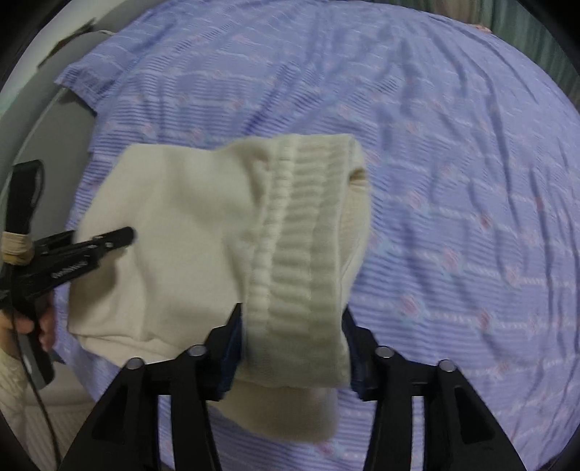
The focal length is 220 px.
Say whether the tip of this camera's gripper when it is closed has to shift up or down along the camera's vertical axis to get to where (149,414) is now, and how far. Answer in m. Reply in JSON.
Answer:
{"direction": "down", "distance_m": 0.022}

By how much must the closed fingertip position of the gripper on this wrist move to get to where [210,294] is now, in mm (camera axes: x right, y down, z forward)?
(-67, 0, 37)

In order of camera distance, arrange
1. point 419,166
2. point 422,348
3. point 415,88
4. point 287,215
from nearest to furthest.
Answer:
point 287,215, point 422,348, point 419,166, point 415,88

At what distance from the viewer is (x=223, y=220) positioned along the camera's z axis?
178 millimetres

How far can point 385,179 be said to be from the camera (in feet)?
0.704

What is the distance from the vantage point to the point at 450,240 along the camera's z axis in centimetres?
17.7

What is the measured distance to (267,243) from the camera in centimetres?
12.8

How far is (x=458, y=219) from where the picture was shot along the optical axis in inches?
6.95

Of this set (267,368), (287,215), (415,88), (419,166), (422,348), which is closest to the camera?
(267,368)

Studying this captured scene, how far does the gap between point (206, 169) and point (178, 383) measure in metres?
0.185

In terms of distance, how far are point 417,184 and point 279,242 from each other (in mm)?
167

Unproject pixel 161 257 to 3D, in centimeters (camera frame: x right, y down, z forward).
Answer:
(-12.2, 0.8, 18.1)

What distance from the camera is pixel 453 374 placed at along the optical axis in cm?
6.0

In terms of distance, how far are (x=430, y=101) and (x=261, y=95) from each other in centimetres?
24.0

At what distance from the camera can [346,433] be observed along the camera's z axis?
0.501 feet

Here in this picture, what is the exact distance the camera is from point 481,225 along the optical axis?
0.546 ft

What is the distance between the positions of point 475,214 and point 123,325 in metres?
0.377

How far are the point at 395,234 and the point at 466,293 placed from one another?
0.305 ft

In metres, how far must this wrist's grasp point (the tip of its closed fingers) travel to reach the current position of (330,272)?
0.037

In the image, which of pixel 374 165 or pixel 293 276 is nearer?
pixel 293 276

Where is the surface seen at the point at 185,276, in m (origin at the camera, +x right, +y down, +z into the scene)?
(-0.093, 0.024, 0.175)

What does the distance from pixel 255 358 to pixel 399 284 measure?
143mm

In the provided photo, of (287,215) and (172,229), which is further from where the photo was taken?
(172,229)

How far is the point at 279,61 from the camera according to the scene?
262mm

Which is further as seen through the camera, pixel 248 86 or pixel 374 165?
pixel 248 86

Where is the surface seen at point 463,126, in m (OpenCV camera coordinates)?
(0.229, -0.165, 0.202)

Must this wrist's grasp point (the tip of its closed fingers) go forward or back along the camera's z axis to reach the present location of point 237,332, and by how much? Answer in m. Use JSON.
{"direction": "back", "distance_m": 0.030}
